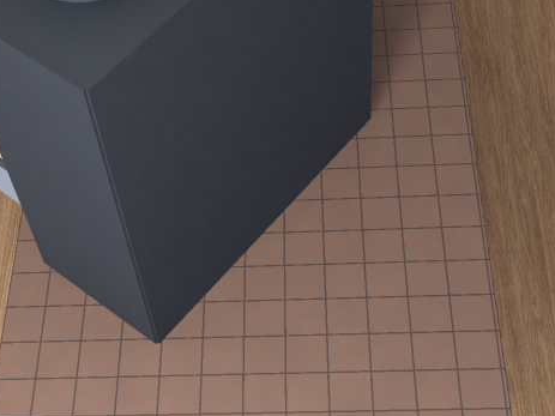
Would you say pixel <74, 279> or pixel <89, 92> is farther from the camera? Reply in plain English. Answer: I'd go with pixel <74, 279>.
I need to know which of pixel <345, 137> and pixel <192, 223> is farther from the camera. Reply in plain English. Answer: I think pixel <345, 137>.
Tell me the distance from the viewpoint to pixel <213, 240>. Reply in plain English. Answer: Close to 1.48 m.
distance pixel <192, 223> and pixel <213, 240>
Reply in plain English. Answer: About 0.08 m, straight-line.
If I drew a straight line from pixel <345, 137> to pixel <74, 279>, how long would it be? Reply in plain English. Answer: About 0.44 m apart.
What's the as-the-crow-flies distance from pixel <16, 199> to pixel <89, 92>? Reply in plain English. Answer: It comes to 0.46 m.
